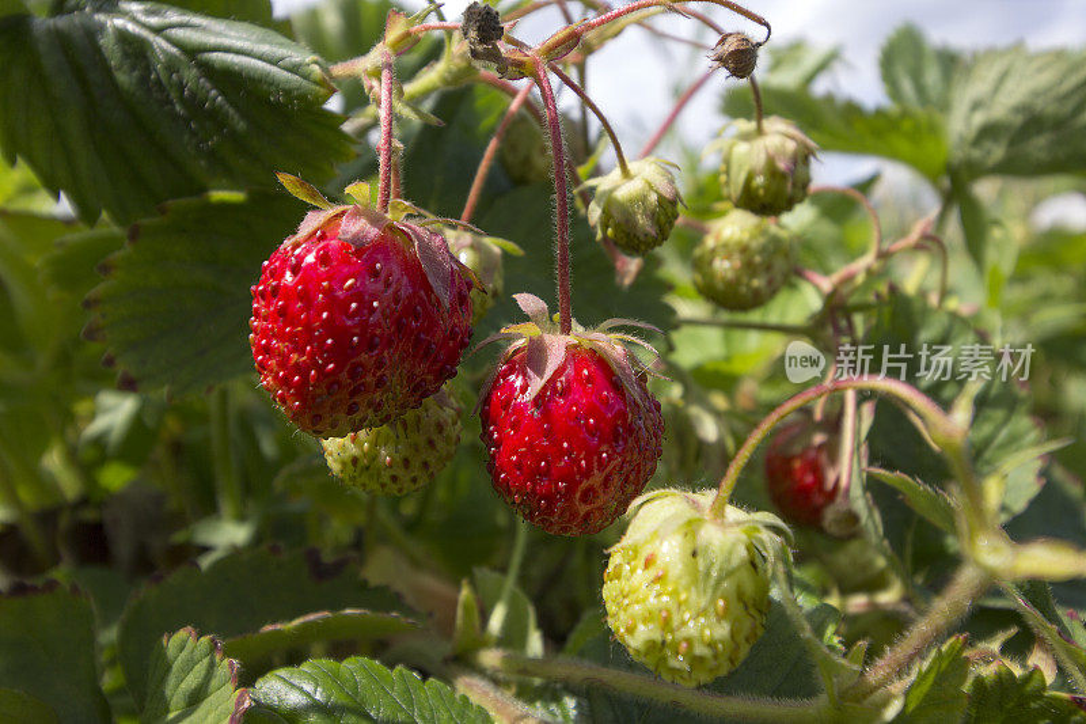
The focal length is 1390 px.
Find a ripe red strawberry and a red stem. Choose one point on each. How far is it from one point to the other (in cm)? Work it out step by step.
Ripe red strawberry: at (568, 428), depth: about 15.2 cm
Red stem: at (559, 197), depth: about 15.8 cm
Offset across the image: about 2.6 cm
Depth offset = 15.8 - 15.2 = 0.6 cm
Straight-line distance = sqrt(offset across the image^2 + depth offset^2) = sqrt(2.6^2 + 0.6^2) = 2.7 cm
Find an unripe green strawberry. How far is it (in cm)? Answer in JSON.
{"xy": [690, 584], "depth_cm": 14.2}
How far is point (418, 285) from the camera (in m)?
0.150
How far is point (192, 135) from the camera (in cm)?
17.9
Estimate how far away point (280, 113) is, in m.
0.177
